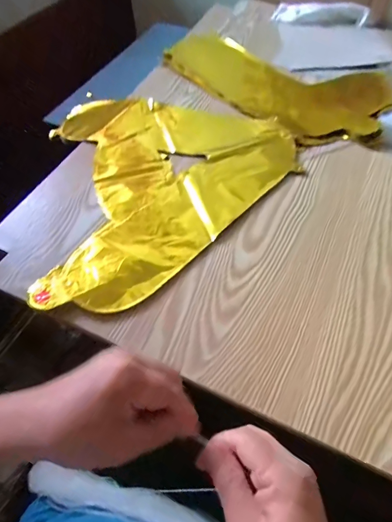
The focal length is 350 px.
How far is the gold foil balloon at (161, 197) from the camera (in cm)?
46.6
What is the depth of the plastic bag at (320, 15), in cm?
70.9
